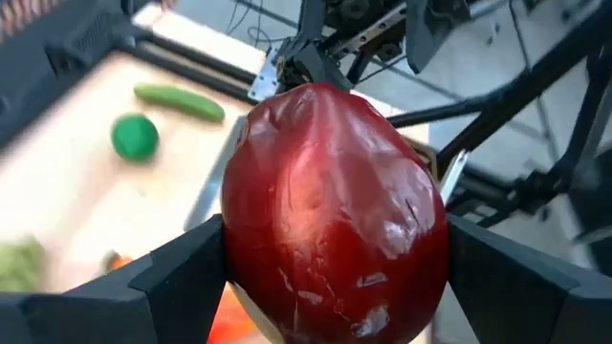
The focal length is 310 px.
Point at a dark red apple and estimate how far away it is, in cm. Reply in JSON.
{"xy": [335, 218], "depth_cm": 7.7}
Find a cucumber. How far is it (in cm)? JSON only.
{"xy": [170, 96], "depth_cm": 56.9}
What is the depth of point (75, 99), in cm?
53.5
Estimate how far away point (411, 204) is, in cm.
8.5
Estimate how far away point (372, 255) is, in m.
0.076
